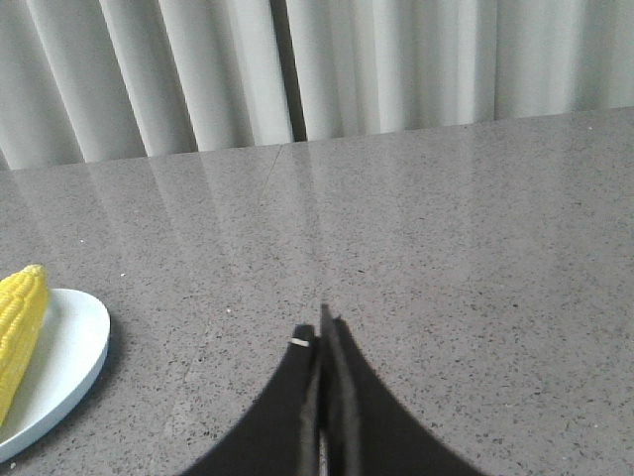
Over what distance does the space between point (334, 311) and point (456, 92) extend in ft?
1.519

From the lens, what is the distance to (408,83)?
2.355ft

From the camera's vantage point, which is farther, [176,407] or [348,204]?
[348,204]

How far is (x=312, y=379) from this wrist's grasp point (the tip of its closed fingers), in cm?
3.0

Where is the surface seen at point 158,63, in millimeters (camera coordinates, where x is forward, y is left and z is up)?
(741, 235, 245)

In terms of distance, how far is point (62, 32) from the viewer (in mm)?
711

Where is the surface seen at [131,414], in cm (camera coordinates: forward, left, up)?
(32.3, 12.0, -12.3)

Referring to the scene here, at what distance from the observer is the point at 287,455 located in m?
0.065

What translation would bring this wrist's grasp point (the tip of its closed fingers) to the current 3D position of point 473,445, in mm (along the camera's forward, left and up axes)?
(153, -84, -88)

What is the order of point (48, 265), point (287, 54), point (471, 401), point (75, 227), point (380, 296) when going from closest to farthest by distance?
1. point (471, 401)
2. point (380, 296)
3. point (48, 265)
4. point (75, 227)
5. point (287, 54)

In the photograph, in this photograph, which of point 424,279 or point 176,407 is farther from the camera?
point 424,279

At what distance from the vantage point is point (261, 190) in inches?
24.10

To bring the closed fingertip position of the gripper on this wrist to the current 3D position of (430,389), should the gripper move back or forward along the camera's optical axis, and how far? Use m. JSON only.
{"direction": "forward", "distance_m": 0.190}

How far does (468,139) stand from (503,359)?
0.414 m

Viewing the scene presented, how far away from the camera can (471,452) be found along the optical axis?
0.266 meters

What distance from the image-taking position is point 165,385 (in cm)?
34.1

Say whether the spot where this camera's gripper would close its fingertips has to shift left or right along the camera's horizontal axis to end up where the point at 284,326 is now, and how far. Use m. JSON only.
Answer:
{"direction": "left", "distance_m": 0.025}

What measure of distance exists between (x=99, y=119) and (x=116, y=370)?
0.538 meters

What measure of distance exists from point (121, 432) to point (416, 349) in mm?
199

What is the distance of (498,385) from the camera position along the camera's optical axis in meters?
0.303

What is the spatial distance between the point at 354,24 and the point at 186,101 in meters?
0.278

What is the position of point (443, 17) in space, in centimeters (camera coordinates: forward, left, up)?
(67.2, -17.7, 28.6)

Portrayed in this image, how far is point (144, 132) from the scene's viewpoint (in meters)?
0.774

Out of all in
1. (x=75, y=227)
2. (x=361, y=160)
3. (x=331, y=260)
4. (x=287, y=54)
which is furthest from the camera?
(x=287, y=54)

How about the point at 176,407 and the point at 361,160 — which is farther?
the point at 361,160

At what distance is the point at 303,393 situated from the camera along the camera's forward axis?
8.2 cm

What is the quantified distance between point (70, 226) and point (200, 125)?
26.5cm
